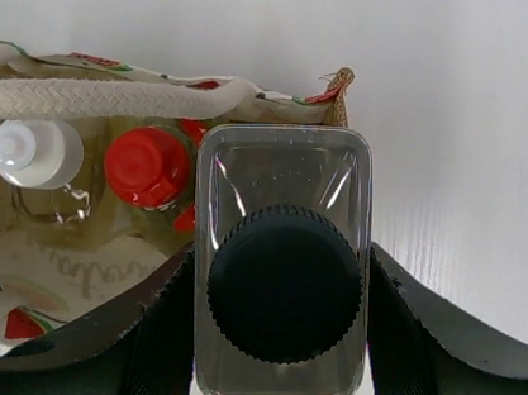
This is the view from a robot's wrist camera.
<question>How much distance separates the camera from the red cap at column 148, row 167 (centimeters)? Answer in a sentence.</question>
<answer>The depth of the red cap at column 148, row 167 is 17.0 centimeters.</answer>
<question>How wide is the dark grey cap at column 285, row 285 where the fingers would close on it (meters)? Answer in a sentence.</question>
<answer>The width across the dark grey cap at column 285, row 285 works out to 0.034 meters.</answer>
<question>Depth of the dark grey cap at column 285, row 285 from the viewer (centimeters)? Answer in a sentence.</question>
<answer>In this image, the depth of the dark grey cap at column 285, row 285 is roughly 11.0 centimeters.</answer>
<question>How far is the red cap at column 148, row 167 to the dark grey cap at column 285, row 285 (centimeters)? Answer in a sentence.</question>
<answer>The distance of the red cap at column 148, row 167 from the dark grey cap at column 285, row 285 is about 8.2 centimeters.</answer>
